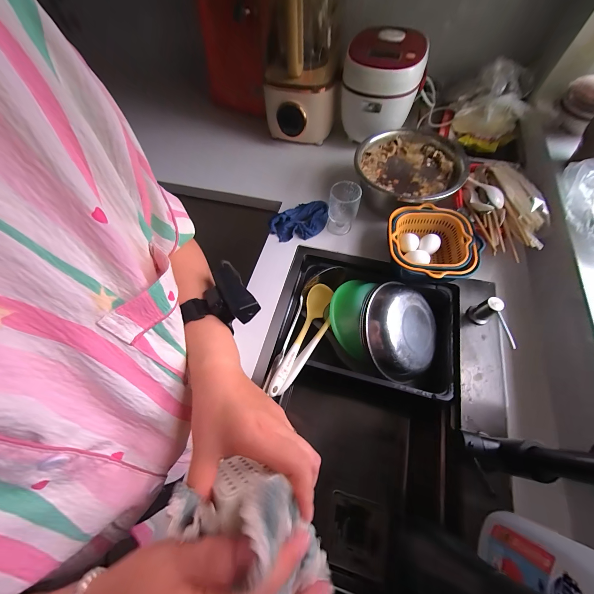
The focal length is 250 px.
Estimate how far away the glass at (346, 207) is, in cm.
60.6
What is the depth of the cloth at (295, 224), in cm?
64.1
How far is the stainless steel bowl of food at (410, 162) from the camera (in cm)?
61.1
